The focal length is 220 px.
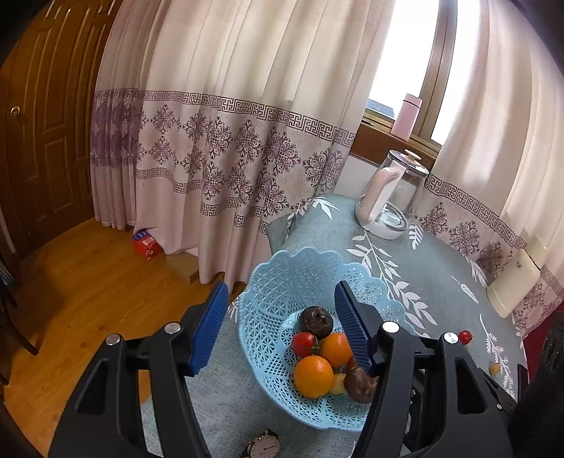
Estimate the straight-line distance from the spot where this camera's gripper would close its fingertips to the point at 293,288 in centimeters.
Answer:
13.9

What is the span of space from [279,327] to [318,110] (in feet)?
1.939

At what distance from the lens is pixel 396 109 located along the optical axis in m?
0.651

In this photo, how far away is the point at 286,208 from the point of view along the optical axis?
74.6 centimetres

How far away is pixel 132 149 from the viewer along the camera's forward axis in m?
0.955

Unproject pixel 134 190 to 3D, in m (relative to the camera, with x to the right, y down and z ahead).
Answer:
(-0.887, -0.246, 1.093)

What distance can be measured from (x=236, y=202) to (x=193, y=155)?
30.3 cm

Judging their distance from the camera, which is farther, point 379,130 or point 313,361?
point 379,130

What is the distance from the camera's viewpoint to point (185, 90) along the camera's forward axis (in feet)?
2.202

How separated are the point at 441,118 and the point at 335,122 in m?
0.455

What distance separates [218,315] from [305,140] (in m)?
0.625

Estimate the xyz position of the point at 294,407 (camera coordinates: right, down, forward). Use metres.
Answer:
(0.012, 0.144, 0.133)

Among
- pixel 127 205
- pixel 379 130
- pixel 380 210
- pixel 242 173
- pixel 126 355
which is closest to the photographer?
pixel 126 355

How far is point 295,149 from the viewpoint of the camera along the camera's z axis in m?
0.649

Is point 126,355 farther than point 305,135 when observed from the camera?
No

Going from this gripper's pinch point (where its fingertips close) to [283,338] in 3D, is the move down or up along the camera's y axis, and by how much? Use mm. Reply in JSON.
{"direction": "down", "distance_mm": 84}

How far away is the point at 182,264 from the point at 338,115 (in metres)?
1.028

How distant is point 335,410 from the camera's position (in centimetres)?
14.7

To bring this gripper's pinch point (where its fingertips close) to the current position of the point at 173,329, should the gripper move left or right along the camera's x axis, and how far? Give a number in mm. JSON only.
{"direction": "left", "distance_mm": 43}

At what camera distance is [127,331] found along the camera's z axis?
730 mm

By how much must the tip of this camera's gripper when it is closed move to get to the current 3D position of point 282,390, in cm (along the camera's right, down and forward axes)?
(0.3, 10.8, 2.5)

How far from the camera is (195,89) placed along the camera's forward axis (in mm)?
680

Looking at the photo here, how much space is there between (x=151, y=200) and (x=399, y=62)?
1.354 meters

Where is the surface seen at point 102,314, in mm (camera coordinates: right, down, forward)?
(-866, 406, 737)

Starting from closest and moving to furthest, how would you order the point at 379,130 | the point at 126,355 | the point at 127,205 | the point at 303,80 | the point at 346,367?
the point at 126,355, the point at 346,367, the point at 303,80, the point at 379,130, the point at 127,205

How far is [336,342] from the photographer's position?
0.197 m

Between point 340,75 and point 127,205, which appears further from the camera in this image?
point 127,205
